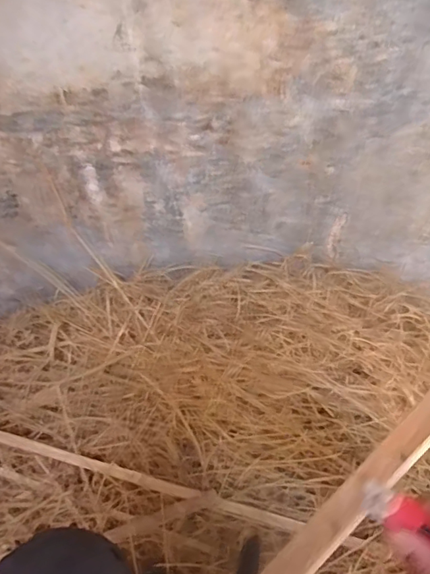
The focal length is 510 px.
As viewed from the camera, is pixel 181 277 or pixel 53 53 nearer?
pixel 53 53

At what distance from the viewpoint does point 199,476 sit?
0.870 metres

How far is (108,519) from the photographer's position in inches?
33.59

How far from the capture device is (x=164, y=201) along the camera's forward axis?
91.1cm

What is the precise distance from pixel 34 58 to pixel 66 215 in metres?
0.244

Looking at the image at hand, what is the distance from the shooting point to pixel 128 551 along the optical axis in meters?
0.782

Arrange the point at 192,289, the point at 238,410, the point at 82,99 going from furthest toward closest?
1. the point at 192,289
2. the point at 238,410
3. the point at 82,99

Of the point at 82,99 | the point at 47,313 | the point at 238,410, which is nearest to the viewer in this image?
the point at 82,99

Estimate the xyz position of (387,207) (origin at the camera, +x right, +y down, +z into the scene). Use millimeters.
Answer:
(293, -131, 872)

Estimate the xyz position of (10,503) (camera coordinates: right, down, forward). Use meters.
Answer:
(-0.356, 0.381, 0.879)

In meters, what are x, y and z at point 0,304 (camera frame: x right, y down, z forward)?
(-0.449, 0.043, 1.121)

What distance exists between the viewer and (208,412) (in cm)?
88.8

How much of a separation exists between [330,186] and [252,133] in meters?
0.157

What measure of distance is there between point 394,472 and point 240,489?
60.7cm

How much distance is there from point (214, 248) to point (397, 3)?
468mm

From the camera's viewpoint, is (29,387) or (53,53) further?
(29,387)

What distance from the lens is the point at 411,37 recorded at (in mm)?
688

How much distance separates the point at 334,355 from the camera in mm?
849

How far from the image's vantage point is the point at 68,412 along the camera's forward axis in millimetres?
956

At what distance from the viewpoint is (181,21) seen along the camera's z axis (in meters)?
0.710

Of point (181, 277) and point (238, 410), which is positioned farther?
point (181, 277)

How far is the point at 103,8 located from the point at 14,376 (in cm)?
65.9

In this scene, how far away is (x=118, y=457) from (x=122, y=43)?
644 mm
